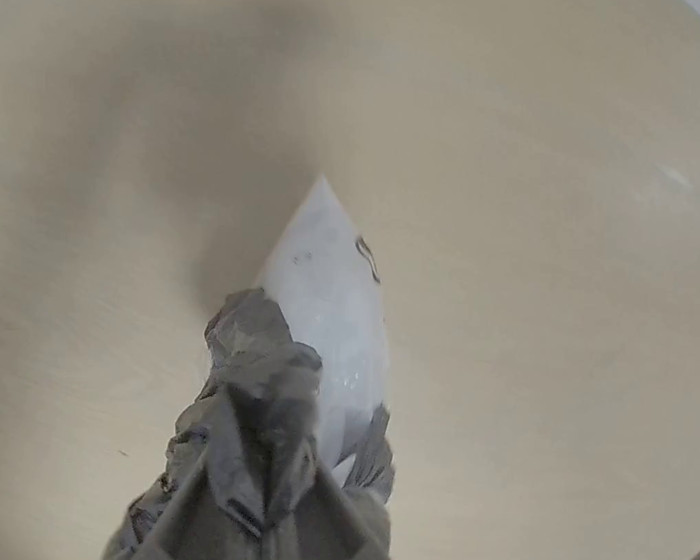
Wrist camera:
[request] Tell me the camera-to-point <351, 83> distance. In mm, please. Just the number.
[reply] 224
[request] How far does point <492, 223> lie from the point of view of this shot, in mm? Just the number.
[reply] 255
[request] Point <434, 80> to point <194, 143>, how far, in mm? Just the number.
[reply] 175
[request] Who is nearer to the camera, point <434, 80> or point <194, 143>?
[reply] point <194, 143>
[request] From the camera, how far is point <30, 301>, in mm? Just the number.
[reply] 186
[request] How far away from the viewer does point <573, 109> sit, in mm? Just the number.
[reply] 267
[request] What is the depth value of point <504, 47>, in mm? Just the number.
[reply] 249
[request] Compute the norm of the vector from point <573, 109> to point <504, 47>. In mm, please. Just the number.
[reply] 77
